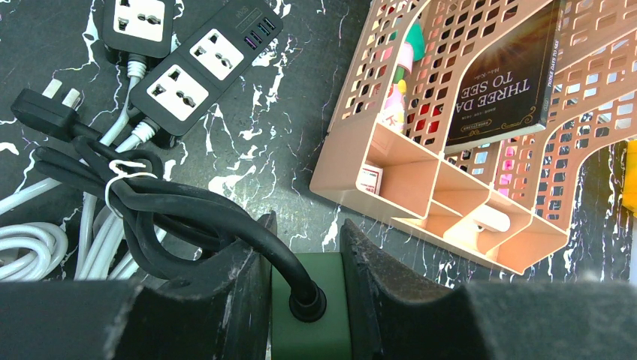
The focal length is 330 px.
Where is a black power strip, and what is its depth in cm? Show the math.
Pixel: (179, 89)
Endpoints: (182, 44), (226, 89)
Size in pixels = √((226 − 182)² + (89 − 44)²) = 63 px
Physical size ≈ 5.0 cm
Depth = focal length × physical size / size in pixels = 330 × 5.0 / 63 = 26.2 cm
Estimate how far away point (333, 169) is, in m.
0.311
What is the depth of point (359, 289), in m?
0.091
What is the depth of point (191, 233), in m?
0.147
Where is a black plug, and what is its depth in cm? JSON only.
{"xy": [49, 116], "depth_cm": 22.4}
